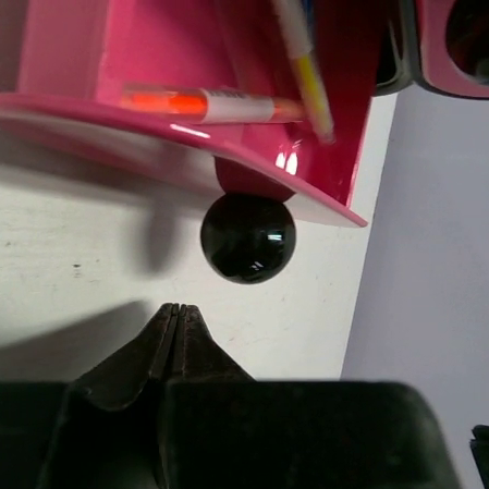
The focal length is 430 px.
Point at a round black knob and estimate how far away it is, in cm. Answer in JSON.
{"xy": [247, 233], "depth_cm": 12.6}
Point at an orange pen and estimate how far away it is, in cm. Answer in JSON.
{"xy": [194, 106], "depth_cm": 12.0}
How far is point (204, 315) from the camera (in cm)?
20.0
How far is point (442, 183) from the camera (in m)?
0.564
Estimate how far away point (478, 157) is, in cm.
54.2
